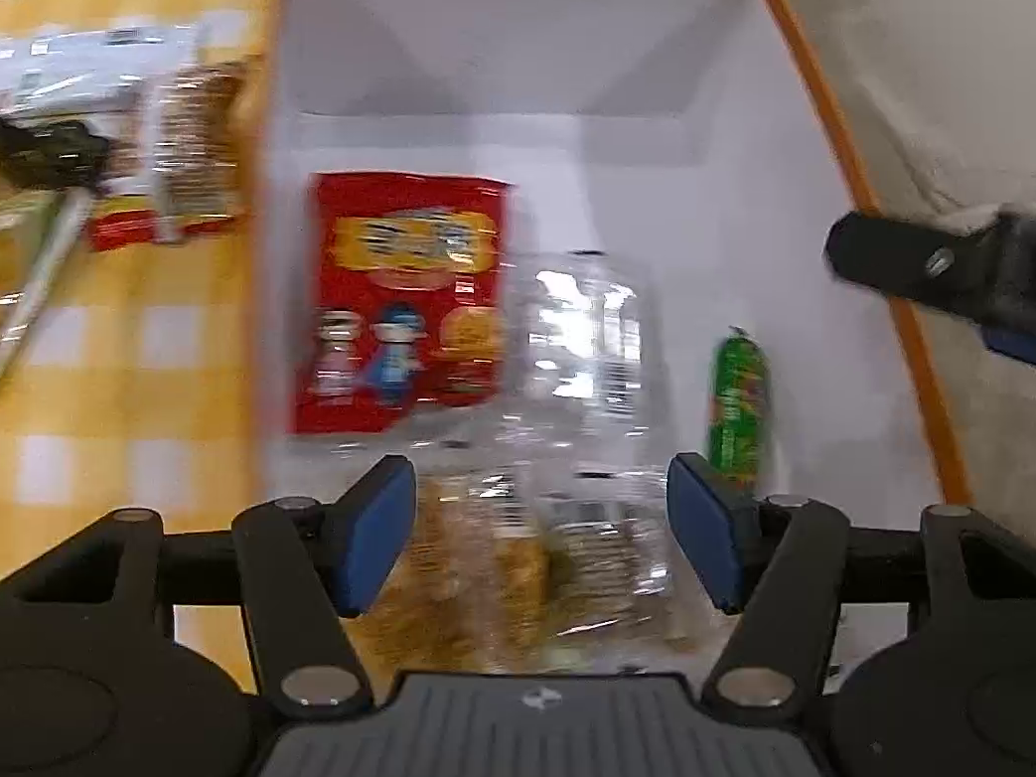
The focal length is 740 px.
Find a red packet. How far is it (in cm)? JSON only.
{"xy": [407, 327], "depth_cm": 29.1}
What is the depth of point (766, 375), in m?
0.328
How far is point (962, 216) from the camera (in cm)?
48.7
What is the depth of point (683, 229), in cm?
37.2
